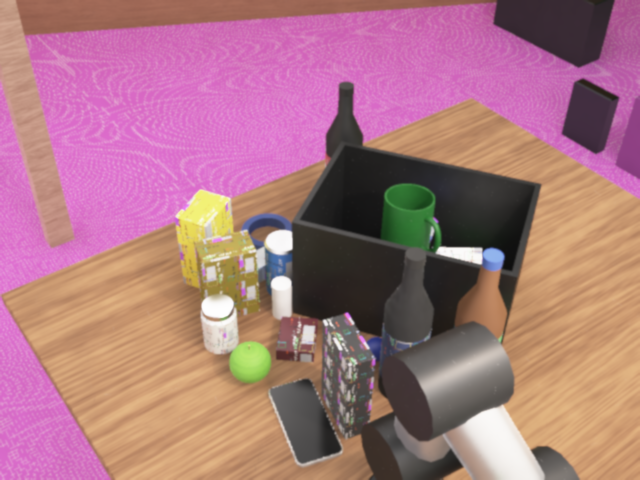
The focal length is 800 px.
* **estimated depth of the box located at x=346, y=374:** 1.2 m
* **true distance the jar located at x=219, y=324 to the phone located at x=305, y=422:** 0.2 m
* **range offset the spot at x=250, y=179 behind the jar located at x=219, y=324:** 1.6 m
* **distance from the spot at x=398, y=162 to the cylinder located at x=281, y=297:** 0.3 m
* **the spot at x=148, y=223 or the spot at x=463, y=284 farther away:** The spot at x=148, y=223
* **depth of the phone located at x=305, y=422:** 1.3 m
